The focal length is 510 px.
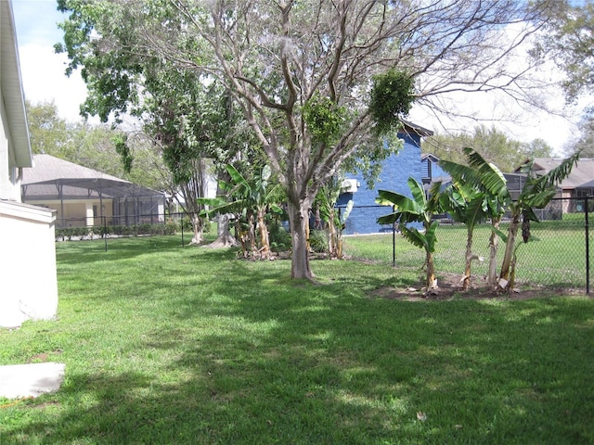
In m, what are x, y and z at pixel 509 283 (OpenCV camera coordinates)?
(3.79, 1.09, 9.20)

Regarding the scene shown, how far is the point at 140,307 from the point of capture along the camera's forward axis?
9.23 metres

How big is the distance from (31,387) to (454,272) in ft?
31.4

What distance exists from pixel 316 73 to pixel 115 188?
23.5 m

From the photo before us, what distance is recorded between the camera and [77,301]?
10062mm

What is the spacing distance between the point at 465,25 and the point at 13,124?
37.9 ft

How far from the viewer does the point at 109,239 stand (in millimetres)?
31703

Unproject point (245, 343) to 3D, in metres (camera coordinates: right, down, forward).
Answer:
(-0.66, 1.56, 6.64)

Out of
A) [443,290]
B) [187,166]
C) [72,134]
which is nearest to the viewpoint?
[443,290]

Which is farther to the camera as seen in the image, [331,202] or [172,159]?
[172,159]

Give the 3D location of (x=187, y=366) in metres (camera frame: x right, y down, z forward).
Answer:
(-1.21, 1.61, 5.72)

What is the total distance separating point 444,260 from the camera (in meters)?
14.2

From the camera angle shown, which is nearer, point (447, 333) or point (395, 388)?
point (395, 388)

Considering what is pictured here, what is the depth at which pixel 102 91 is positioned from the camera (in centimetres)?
1989

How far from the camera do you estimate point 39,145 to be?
2004 inches

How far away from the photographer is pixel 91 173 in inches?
1340

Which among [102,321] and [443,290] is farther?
[443,290]

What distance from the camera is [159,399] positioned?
476 centimetres

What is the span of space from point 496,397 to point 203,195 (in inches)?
959

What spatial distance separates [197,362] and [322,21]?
26.8 ft

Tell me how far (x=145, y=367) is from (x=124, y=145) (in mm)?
17403

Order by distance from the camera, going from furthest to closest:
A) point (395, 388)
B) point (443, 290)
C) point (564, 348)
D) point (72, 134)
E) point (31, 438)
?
point (72, 134) > point (443, 290) > point (564, 348) > point (395, 388) > point (31, 438)

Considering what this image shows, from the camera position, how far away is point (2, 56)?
417 inches
